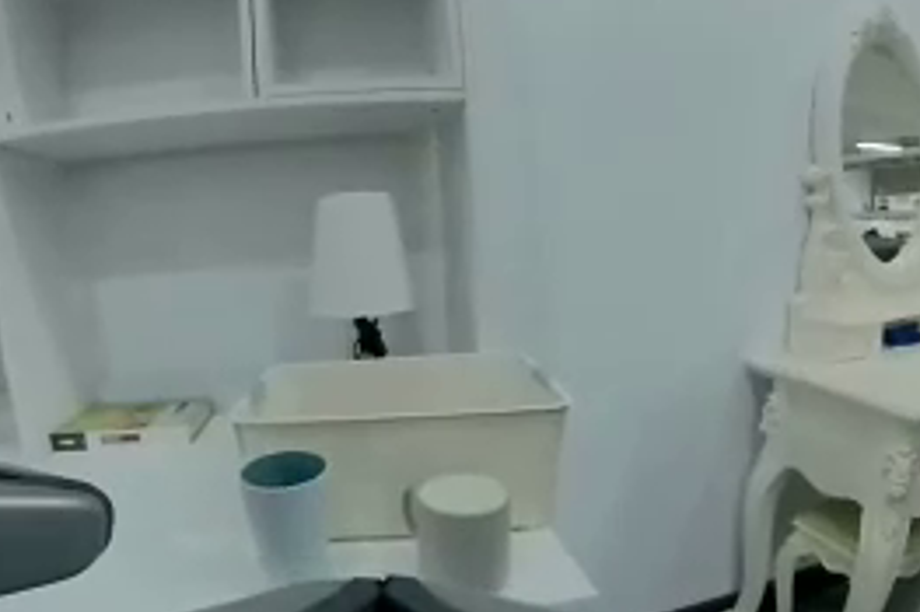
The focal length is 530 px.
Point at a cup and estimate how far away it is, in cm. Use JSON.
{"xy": [460, 515], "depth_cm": 41.9}
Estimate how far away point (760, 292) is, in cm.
108.2
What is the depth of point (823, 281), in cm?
105.1
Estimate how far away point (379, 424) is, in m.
0.52
